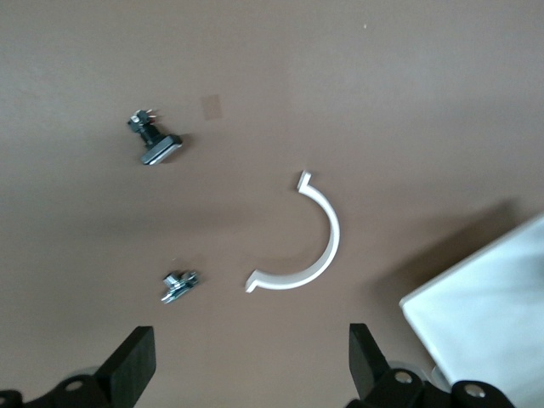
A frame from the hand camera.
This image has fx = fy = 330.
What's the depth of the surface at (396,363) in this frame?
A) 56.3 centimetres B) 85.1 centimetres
A
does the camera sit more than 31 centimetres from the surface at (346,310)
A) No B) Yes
B
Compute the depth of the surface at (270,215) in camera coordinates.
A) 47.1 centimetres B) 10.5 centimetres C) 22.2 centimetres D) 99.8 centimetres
A
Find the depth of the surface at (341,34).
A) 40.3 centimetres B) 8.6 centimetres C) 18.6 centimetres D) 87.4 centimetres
A
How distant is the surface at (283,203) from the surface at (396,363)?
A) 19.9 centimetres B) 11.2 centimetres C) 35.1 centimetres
C
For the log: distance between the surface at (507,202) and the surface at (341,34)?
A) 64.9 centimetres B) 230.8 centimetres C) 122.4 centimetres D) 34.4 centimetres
D
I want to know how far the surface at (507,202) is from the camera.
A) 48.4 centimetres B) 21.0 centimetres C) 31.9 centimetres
A
